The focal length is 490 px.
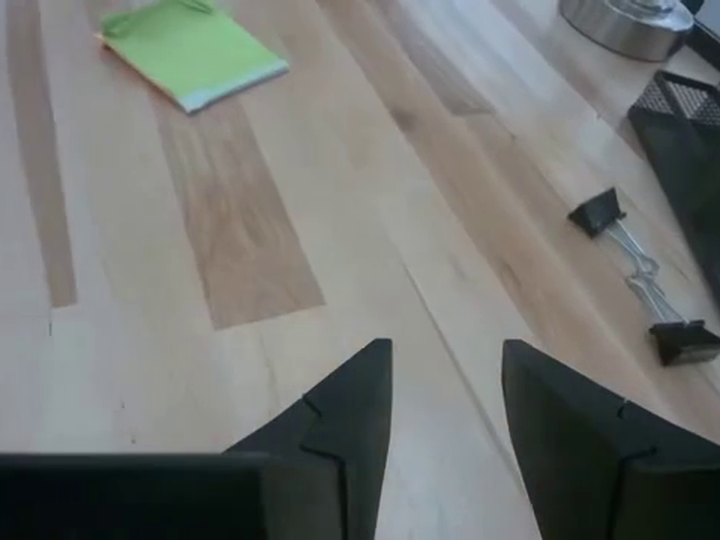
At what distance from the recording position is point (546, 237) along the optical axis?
0.266 metres

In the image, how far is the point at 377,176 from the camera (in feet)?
0.881

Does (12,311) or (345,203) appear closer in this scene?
(12,311)

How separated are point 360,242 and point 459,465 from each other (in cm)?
11.0

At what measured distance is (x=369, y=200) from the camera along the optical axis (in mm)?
256

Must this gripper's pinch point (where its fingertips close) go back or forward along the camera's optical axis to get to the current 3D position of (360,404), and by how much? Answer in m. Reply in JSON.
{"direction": "back", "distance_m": 0.034}

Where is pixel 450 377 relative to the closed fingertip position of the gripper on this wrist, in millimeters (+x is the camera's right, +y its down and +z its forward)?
(18, 26, 94)

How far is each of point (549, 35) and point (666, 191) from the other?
20.6 centimetres

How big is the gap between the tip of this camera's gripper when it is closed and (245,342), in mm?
109

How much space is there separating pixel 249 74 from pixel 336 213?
0.377 feet

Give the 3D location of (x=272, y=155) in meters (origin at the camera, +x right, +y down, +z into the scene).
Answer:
(-0.046, -0.061, 0.263)

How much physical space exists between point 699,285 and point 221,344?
0.863 ft

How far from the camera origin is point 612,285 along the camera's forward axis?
25.3 centimetres

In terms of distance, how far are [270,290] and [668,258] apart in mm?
232

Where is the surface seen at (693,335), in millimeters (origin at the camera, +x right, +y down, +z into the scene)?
(166, 32, 227)

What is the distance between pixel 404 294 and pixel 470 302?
0.032 metres

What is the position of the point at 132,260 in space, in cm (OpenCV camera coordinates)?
(-9.3, -0.4, 20.8)

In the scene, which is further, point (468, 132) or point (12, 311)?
point (468, 132)

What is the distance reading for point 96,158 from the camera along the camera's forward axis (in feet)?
0.780

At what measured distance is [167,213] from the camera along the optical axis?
226mm

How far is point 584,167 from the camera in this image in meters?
0.317

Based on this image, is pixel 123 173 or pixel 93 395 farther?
pixel 123 173

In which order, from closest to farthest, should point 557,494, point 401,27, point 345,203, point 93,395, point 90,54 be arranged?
point 557,494
point 93,395
point 345,203
point 90,54
point 401,27

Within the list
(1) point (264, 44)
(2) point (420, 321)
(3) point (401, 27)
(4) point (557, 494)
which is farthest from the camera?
(3) point (401, 27)

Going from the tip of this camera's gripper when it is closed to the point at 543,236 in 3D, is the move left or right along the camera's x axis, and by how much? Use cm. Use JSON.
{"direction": "right", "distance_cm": 8.3}

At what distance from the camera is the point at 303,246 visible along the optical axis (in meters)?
0.229

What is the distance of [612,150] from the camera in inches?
13.22
